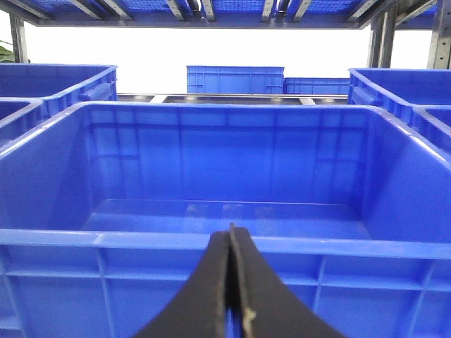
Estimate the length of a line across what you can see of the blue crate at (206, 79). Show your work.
Physical span ~ 42.3 cm
Opposite edges: (187, 79), (282, 80)
Apparent span = sqrt((282 - 187)**2 + (80 - 79)**2) = 95 px
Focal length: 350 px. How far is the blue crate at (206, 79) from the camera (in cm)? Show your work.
Distance from the camera = focal length * physical span / apparent span = 350 * 42.3 / 95 = 155.8 cm
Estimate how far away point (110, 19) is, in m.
2.069
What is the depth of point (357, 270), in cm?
21.5
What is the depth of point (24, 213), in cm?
35.8
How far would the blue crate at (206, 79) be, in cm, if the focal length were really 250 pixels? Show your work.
Distance from the camera = focal length * physical span / apparent span = 250 * 42.3 / 95 = 111.3 cm
